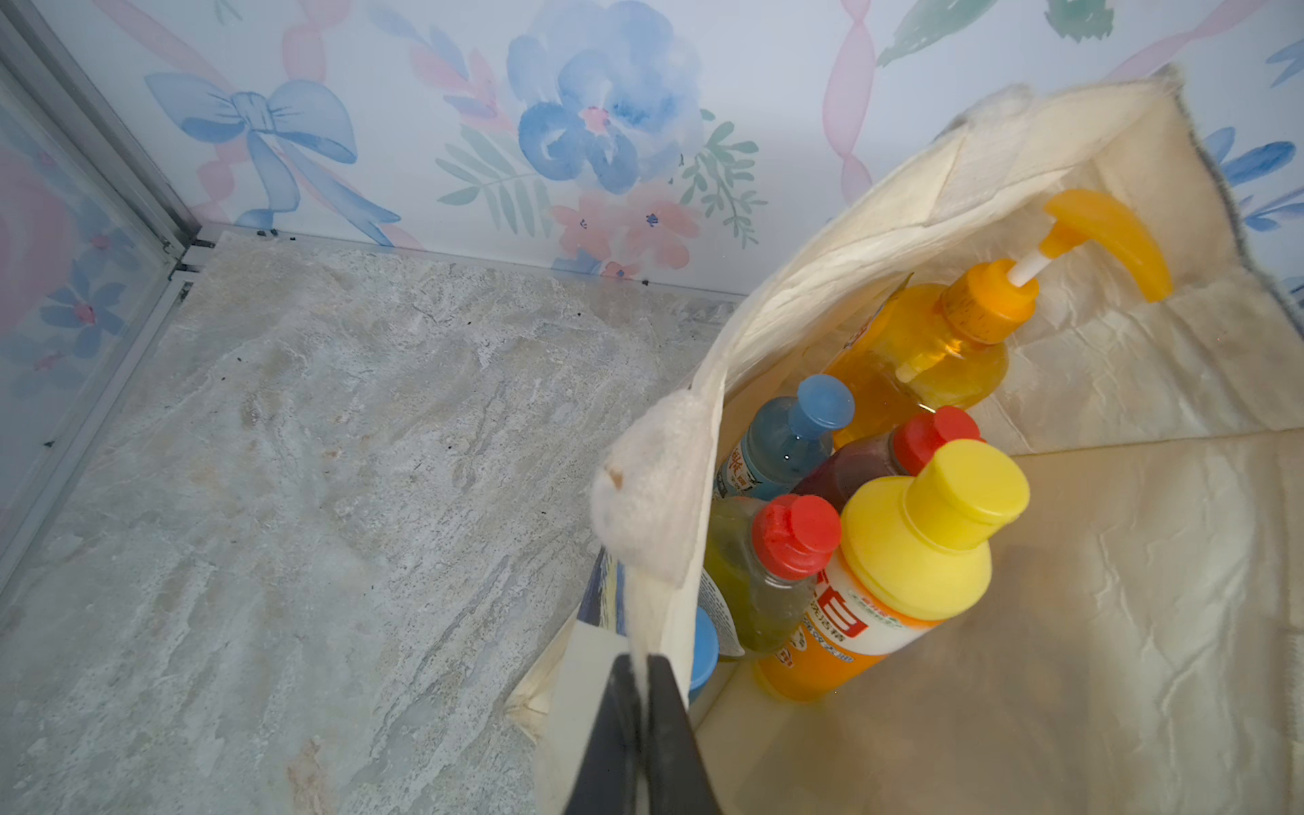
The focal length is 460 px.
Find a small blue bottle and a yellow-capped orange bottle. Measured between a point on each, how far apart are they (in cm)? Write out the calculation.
Small blue bottle: pixel (785, 445), depth ≈ 26.6 cm
Yellow-capped orange bottle: pixel (926, 358), depth ≈ 24.5 cm
Offset in the image plane ≈ 8.3 cm
Depth offset = 26.6 - 24.5 = 2.1 cm
Total distance = sqrt(offset in the image plane^2 + depth offset^2) = sqrt(8.3^2 + 2.1^2) = 8.6 cm
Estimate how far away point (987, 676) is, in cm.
26.5
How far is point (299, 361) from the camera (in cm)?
37.8
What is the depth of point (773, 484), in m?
0.28
